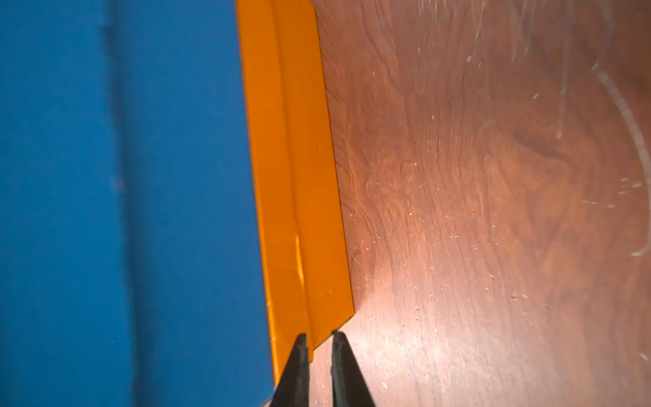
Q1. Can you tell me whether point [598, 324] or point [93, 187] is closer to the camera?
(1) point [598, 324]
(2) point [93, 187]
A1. (2) point [93, 187]

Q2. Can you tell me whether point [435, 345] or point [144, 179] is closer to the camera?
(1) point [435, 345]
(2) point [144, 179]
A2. (2) point [144, 179]

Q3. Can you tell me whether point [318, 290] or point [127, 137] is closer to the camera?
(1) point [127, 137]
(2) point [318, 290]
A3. (1) point [127, 137]

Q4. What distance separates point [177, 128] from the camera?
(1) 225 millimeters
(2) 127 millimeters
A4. (2) 127 millimeters

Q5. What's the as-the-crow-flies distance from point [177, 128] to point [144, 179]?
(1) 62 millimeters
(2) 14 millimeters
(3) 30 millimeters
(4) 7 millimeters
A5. (3) 30 millimeters

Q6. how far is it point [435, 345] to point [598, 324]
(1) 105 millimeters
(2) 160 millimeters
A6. (1) 105 millimeters

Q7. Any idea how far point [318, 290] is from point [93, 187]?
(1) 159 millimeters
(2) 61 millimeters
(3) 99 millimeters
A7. (1) 159 millimeters

